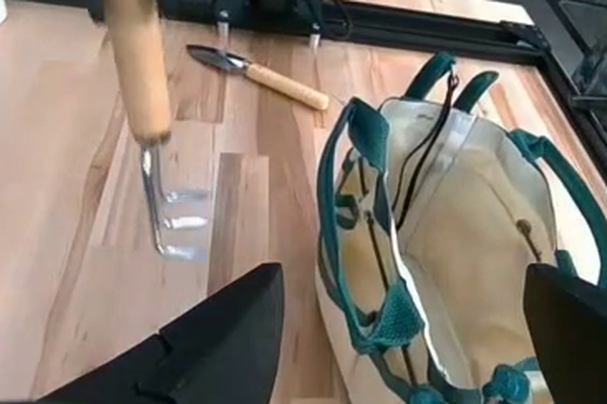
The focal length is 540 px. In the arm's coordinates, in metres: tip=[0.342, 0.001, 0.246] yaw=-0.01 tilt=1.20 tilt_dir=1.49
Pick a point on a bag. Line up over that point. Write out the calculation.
Bag: pixel (461, 274)
Where the gripper would land: below the picture
Error right in the picture ~ 0.098 m
Error up in the picture ~ 0.180 m
Picture right, in the arm's axes = (cos(yaw), sin(yaw)) = (cos(-0.01), sin(-0.01)) = (1.000, -0.010)
Picture up, in the arm's axes = (-sin(yaw), cos(yaw)) = (0.010, 1.000)
Move = error right * picture right + error up * picture up = 0.098 * (1.000, -0.010) + 0.180 * (0.010, 1.000) = (0.100, 0.179) m
Goal = tip + move = (0.342, 0.001) + (0.100, 0.179) = (0.442, 0.180) m
Length of the move = sqrt(0.100**2 + 0.179**2) = 0.205 m
Lined up before moving (within 0.02 m)? 0.205 >= 0.02, so no
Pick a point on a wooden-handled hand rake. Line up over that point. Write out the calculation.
Wooden-handled hand rake: pixel (133, 33)
Where the gripper would land: below the picture
Error right in the picture ~ -0.089 m
Error up in the picture ~ 0.102 m
Picture right, in the arm's axes = (cos(yaw), sin(yaw)) = (cos(-0.01), sin(-0.01)) = (1.000, -0.010)
Picture up, in the arm's axes = (-sin(yaw), cos(yaw)) = (0.010, 1.000)
Move = error right * picture right + error up * picture up = -0.089 * (1.000, -0.010) + 0.102 * (0.010, 1.000) = (-0.088, 0.103) m
Goal = tip + move = (0.342, 0.001) + (-0.088, 0.103) = (0.254, 0.104) m
Length of the move = sqrt((-0.088)**2 + 0.103**2) = 0.135 m
Lined up before moving (within 0.02 m)? 0.135 >= 0.02, so no
